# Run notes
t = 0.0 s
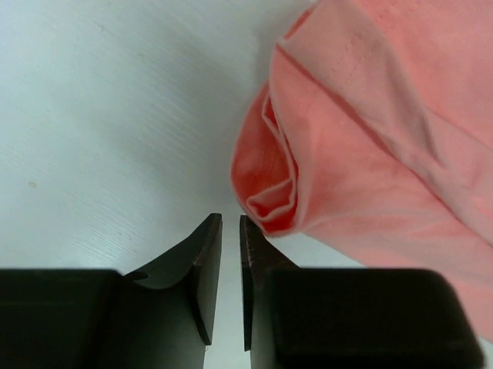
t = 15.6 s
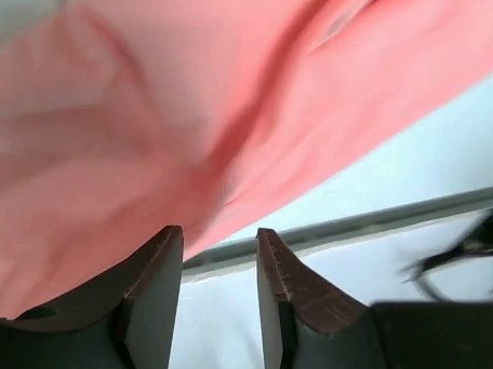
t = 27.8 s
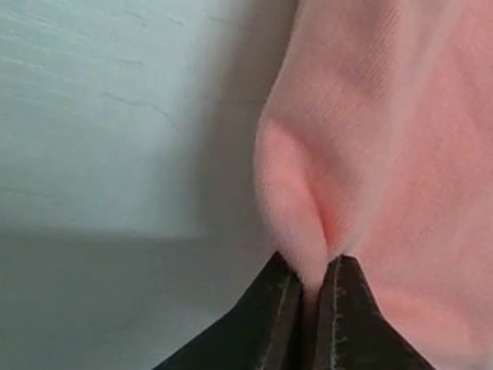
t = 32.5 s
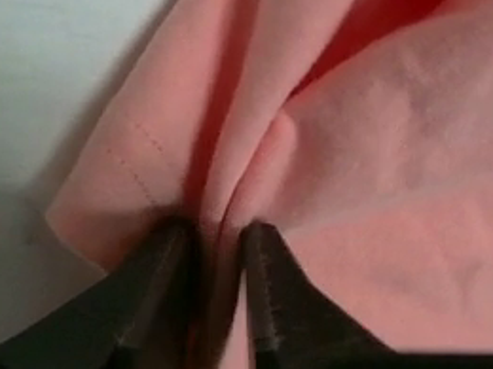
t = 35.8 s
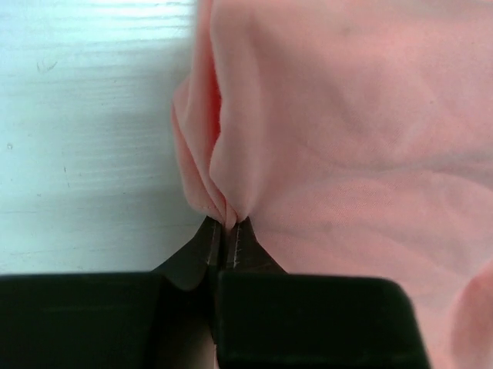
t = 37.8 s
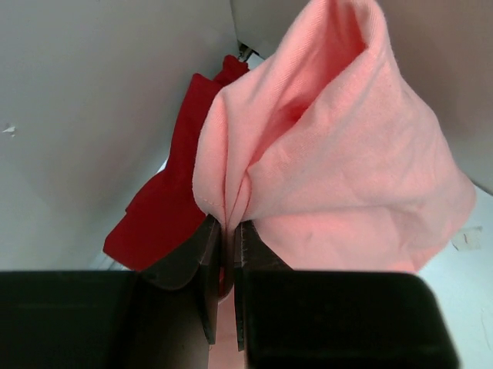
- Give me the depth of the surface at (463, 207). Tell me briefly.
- Depth: 8.4 in.
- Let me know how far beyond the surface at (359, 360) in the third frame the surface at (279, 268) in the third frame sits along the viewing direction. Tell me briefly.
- 1.8 in behind.
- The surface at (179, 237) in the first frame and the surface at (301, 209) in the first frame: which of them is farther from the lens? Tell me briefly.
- The surface at (179, 237) in the first frame, by depth.
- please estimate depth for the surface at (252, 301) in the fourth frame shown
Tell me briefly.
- About 4.0 in.
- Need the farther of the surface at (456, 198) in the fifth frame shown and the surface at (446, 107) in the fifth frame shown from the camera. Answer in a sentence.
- The surface at (456, 198) in the fifth frame shown is farther.
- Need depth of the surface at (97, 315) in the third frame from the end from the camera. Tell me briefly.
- 3.7 in from the camera.
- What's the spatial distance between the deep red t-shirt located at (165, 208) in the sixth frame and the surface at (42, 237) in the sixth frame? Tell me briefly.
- roughly 4.7 in
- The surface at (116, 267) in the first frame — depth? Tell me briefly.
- Roughly 8.9 in from the viewpoint.
